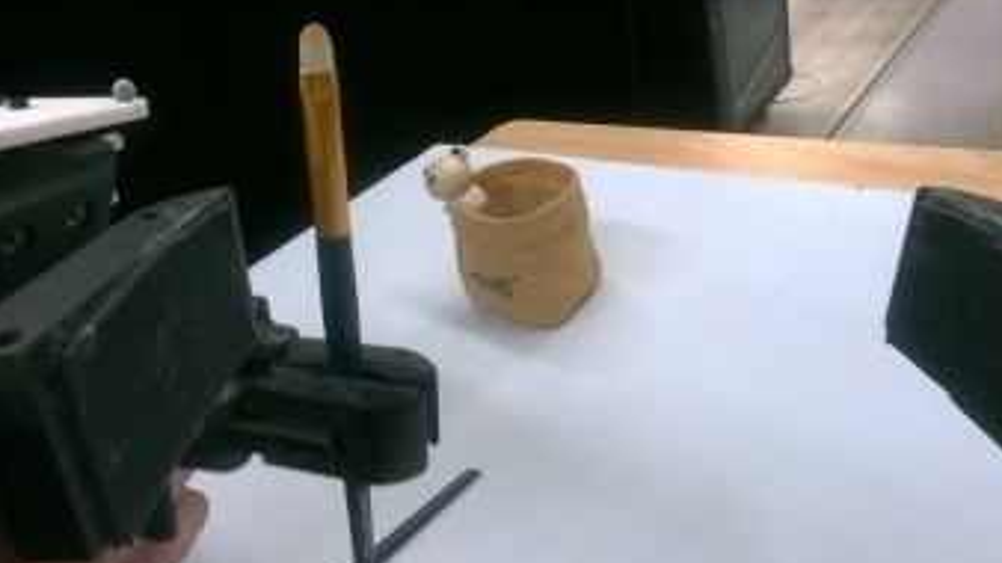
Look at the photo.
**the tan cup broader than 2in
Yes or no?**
yes

